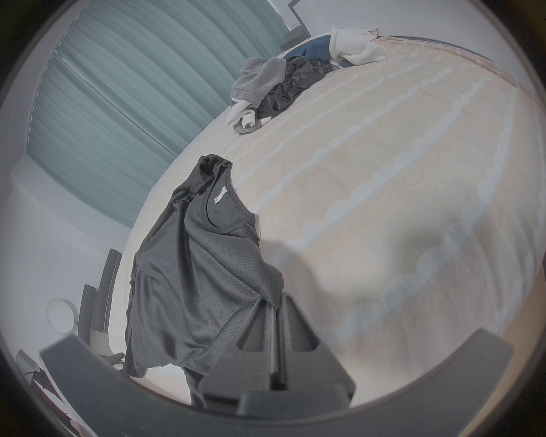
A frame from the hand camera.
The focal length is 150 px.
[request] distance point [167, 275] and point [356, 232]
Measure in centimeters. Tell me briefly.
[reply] Close to 27.9 centimeters.
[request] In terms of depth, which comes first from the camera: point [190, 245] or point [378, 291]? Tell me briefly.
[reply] That would be point [378, 291].
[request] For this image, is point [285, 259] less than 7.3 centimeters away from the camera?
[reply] No.
